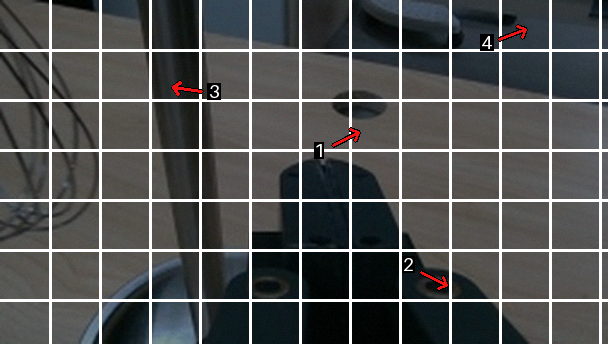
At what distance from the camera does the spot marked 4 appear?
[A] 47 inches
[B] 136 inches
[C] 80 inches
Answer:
C
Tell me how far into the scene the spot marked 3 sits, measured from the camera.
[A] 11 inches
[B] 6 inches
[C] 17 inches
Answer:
B
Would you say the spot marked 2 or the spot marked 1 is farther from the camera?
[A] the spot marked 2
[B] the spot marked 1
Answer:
B
